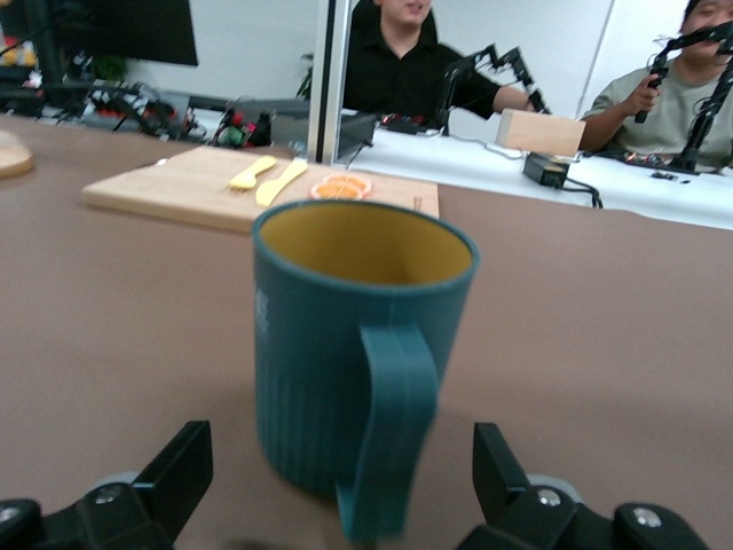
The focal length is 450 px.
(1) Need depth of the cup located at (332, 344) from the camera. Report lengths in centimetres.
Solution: The camera is 13.5 centimetres from the cup located at (332, 344).
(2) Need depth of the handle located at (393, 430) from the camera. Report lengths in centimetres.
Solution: The camera is 12.4 centimetres from the handle located at (393, 430).
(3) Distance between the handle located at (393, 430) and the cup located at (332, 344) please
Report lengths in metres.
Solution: I get 0.031 metres.
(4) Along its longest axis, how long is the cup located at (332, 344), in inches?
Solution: Estimated 4.7 inches.
